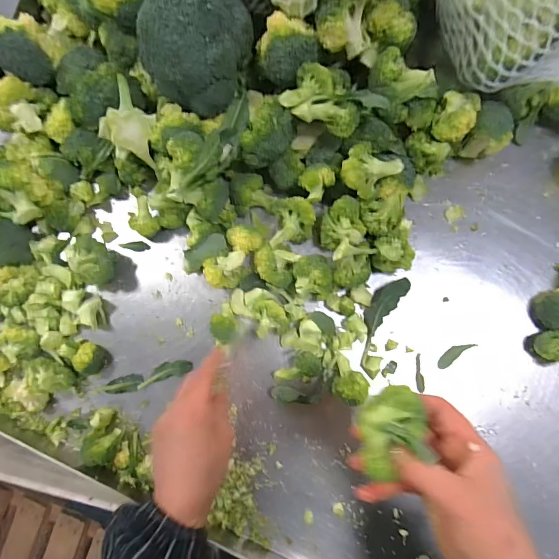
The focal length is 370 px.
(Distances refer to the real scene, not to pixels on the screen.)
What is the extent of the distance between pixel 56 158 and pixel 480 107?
0.458 metres

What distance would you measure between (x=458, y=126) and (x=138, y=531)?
18.59 inches

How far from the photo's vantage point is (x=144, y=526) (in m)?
0.270

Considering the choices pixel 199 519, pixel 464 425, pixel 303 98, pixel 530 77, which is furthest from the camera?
pixel 530 77

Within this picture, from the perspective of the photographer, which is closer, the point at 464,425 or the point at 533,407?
the point at 464,425

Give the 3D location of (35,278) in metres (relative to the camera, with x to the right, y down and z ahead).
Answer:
(-0.302, 0.001, 0.441)

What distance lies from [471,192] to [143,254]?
395mm

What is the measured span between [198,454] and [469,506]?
20.2cm

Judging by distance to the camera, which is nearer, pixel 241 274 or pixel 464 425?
pixel 464 425

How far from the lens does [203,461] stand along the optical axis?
0.294 metres

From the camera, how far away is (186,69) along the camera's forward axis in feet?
1.215

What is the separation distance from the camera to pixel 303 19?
1.221 feet

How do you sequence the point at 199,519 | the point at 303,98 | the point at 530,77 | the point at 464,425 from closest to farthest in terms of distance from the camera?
the point at 464,425 → the point at 199,519 → the point at 303,98 → the point at 530,77

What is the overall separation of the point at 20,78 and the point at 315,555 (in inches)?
25.29

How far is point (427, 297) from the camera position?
436 mm

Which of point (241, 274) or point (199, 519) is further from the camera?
point (241, 274)

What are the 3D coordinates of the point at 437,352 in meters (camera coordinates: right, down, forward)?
(0.179, 0.087, 0.427)

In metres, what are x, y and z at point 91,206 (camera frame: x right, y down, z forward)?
(-0.238, -0.088, 0.466)

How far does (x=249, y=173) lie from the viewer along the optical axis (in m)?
0.432

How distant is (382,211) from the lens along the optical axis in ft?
1.377

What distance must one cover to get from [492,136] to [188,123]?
314mm

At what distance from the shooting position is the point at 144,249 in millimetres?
454

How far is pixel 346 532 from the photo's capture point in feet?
1.292
